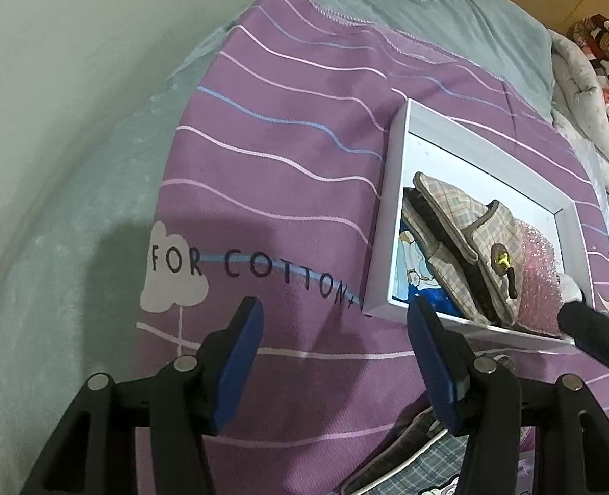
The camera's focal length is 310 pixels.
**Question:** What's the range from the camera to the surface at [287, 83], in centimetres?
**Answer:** approx. 23.7 cm

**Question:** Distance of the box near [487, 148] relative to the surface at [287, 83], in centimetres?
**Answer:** approx. 20.9 cm

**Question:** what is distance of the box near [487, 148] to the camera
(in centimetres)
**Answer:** approx. 27.0 cm

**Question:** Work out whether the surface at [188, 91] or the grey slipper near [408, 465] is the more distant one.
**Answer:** the surface at [188, 91]

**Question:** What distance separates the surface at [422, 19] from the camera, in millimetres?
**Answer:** approx. 415 mm

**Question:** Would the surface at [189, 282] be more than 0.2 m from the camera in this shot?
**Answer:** no

